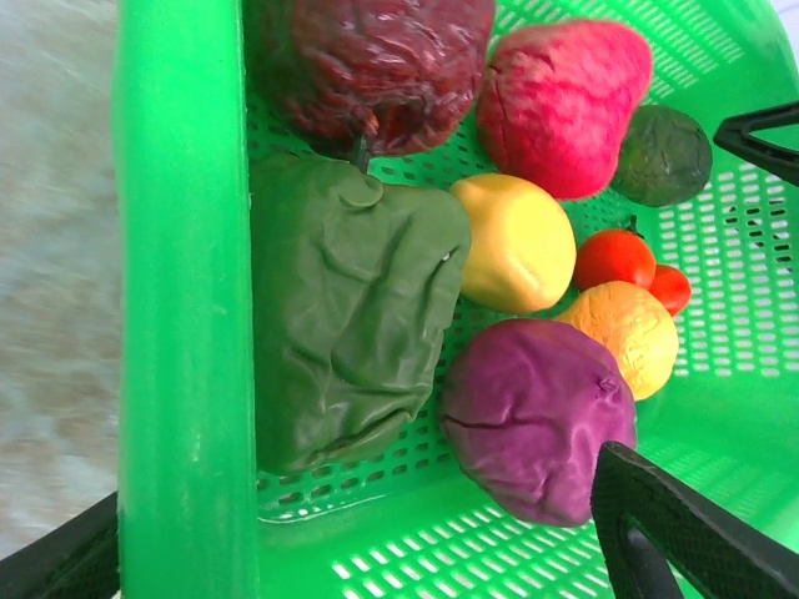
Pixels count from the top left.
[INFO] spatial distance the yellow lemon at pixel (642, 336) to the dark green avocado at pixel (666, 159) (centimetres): 12.6
